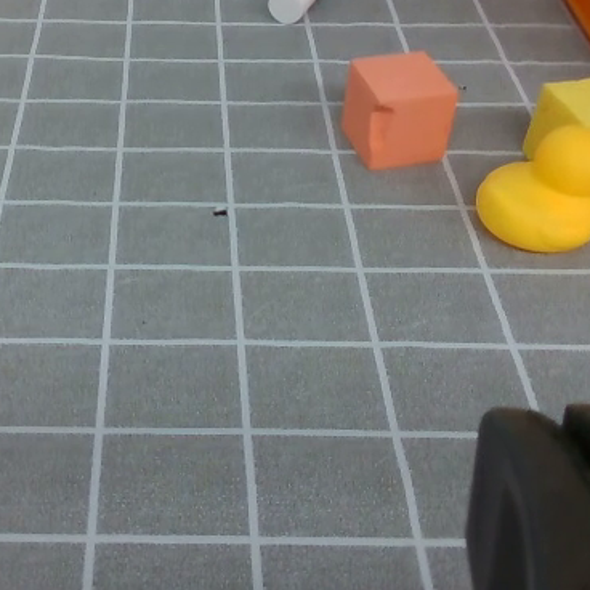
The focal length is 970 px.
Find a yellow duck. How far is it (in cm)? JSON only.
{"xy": [542, 206], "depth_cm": 38.2}
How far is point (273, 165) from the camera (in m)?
0.432
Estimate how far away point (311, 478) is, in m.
0.306
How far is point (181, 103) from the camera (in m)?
0.469
